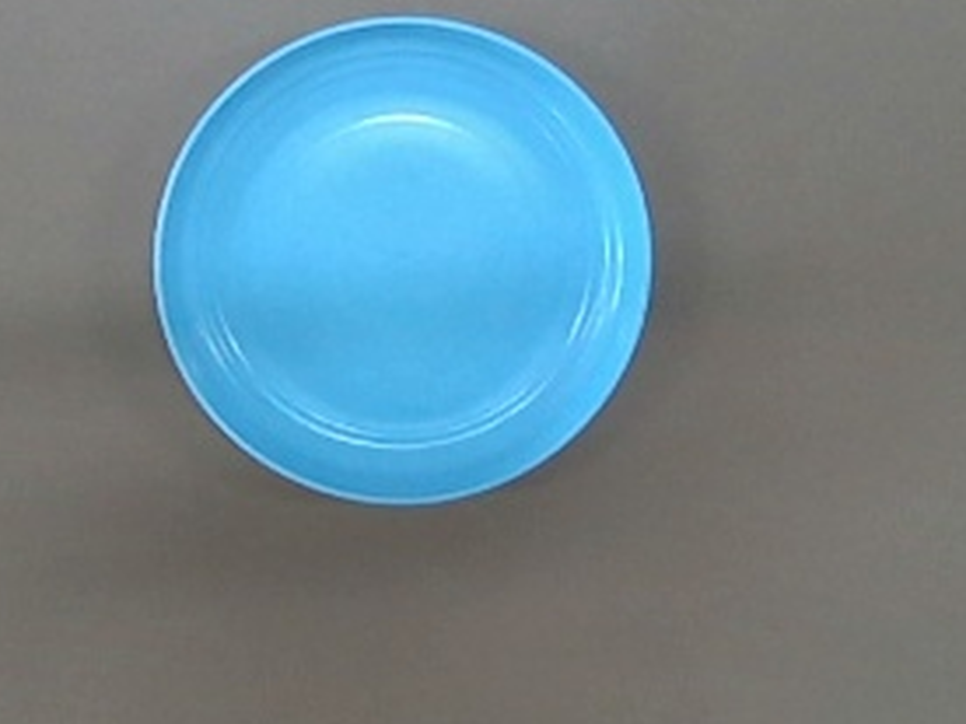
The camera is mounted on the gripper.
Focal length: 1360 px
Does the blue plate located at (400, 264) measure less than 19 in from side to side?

Yes

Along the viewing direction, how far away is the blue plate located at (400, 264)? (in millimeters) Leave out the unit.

557

